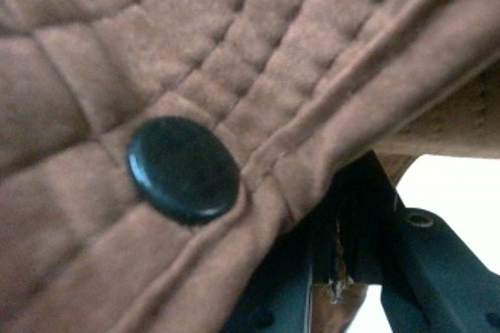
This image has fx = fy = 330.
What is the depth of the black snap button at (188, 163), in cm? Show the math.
True size ~ 1.6 cm
Edges: (150, 202), (215, 137)
Size in the image = sqrt((215 - 150)**2 + (202 - 137)**2) = 92 px
Distance from the camera = focal length * true size / size in the image = 330 * 1.6 / 92 = 5.7 cm
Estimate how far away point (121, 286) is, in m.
0.05
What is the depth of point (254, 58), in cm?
6.3
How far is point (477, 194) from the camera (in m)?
0.42
